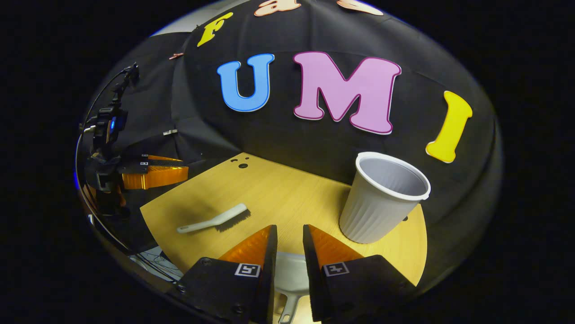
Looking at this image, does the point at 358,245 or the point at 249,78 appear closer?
the point at 358,245

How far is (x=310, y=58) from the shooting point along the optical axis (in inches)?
14.01

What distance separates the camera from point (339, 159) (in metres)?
0.582

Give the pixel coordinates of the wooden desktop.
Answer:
[287,193]

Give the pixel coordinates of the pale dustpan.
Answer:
[291, 272]

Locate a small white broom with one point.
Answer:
(215,220)

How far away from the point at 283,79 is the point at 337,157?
0.422 m

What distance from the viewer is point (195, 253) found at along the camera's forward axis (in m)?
0.279

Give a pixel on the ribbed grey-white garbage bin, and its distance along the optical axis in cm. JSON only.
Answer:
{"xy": [382, 202], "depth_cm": 23.9}

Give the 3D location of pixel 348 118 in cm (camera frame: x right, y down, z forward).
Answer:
(21.2, -18.8, 44.8)

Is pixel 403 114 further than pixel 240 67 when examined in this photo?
No

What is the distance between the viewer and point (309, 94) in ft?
1.517

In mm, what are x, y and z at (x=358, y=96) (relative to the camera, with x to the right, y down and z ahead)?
(226, -254, 374)

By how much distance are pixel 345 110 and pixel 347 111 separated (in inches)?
0.40

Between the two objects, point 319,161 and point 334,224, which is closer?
point 334,224

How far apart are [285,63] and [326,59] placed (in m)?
0.166

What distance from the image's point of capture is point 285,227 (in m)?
0.425

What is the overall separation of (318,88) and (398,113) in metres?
0.291

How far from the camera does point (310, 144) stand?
610 millimetres

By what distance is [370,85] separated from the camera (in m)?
0.326

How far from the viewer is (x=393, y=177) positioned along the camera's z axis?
370mm
